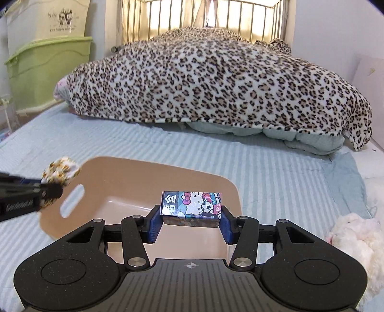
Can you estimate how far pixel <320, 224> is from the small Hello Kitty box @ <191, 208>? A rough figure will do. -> about 41cm
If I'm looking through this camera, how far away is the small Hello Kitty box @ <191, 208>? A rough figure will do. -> about 12cm
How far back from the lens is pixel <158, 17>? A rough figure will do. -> about 137cm
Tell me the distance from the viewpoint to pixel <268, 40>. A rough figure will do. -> about 132cm
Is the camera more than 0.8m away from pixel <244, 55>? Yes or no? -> no
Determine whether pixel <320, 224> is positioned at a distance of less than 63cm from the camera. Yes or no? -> yes
